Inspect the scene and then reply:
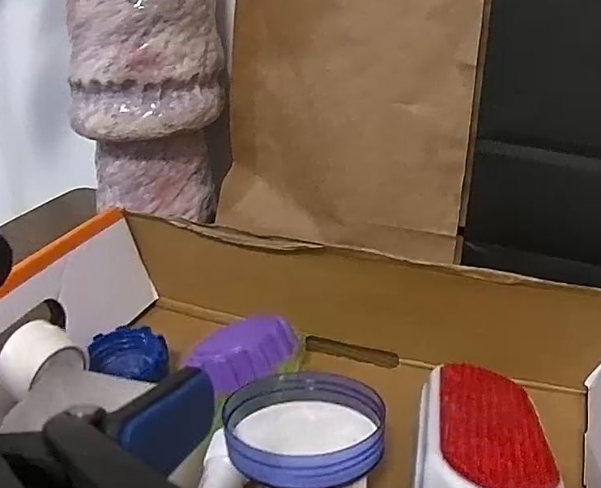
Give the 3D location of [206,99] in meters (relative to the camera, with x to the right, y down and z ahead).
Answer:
(-0.076, -0.111, 0.458)

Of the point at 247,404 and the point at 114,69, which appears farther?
the point at 114,69

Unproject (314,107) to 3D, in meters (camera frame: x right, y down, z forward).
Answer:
(0.008, -0.094, 0.409)

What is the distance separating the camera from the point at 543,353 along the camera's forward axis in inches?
12.03

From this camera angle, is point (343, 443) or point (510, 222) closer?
point (343, 443)

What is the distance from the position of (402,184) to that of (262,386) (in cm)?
18.5

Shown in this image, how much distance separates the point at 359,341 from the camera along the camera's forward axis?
352 mm

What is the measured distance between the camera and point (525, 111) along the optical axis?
1.013 feet

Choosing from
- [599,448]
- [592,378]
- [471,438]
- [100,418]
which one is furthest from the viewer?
[592,378]

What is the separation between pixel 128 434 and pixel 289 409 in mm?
155

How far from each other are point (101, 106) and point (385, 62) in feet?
0.70

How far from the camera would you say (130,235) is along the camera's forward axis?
1.257 ft

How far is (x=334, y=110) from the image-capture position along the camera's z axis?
0.40 metres

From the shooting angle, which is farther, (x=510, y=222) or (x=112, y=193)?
(x=112, y=193)

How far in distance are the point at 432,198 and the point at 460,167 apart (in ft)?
0.09

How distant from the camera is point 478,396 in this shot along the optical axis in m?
0.25

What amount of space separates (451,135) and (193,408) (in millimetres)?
289

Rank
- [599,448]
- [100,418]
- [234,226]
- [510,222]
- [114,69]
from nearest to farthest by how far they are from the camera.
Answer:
1. [100,418]
2. [599,448]
3. [510,222]
4. [114,69]
5. [234,226]

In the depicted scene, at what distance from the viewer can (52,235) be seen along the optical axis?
0.52m

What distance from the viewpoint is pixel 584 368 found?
11.83 inches

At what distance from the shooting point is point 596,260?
317mm

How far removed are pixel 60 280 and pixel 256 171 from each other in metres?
0.19

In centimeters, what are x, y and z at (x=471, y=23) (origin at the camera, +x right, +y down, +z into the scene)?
(10.4, -13.8, 34.8)
